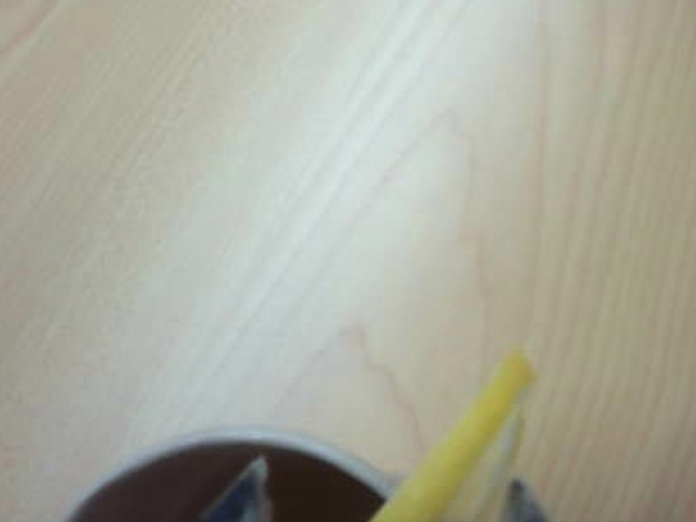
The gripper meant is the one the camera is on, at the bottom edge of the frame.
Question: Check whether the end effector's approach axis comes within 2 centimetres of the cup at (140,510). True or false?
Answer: false

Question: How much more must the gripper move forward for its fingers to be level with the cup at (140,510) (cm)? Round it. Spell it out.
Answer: three centimetres

